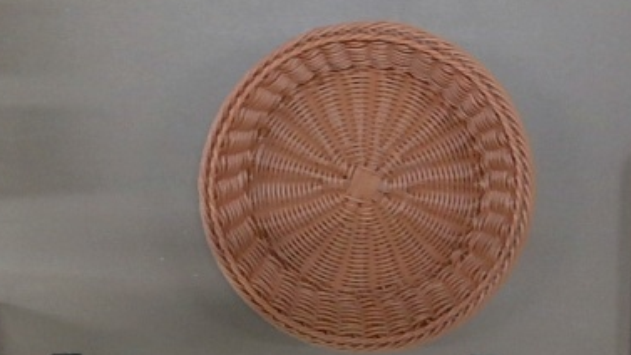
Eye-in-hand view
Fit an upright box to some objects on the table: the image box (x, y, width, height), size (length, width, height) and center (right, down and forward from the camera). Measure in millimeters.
1. round wicker basket: [199, 22, 335, 330], [283, 283, 58], [46, 9, 596] mm

